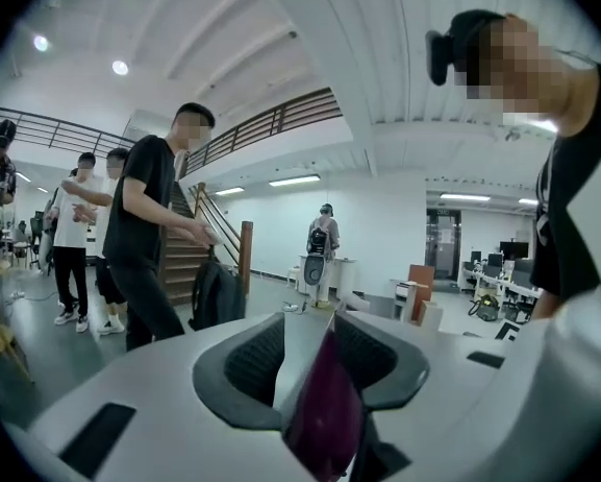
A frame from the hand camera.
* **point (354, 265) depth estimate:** 8.7 ft
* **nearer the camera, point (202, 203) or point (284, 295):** Point (284, 295)
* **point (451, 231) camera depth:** 11.8 ft
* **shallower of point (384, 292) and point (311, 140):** Point (311, 140)
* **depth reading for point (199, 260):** 8.6 ft
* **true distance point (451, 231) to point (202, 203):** 23.2 ft
